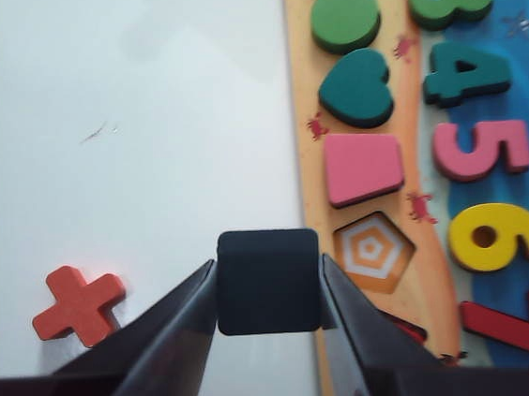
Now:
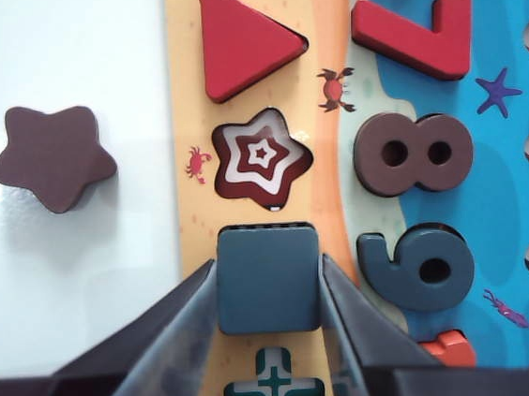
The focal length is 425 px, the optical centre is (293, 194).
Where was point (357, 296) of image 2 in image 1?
on the gripper
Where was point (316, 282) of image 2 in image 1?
on the gripper
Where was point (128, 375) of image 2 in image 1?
on the gripper
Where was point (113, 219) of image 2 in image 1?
out of view
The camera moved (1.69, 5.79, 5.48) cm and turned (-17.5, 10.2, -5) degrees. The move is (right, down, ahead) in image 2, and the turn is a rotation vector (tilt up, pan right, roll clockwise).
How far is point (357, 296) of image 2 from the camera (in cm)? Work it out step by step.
Match in image 1: it moves with the camera, so can't triangulate
Estimated depth ≈ 8.9 cm
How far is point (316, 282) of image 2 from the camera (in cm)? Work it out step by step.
Match in image 1: it moves with the camera, so can't triangulate
Estimated depth ≈ 11.1 cm
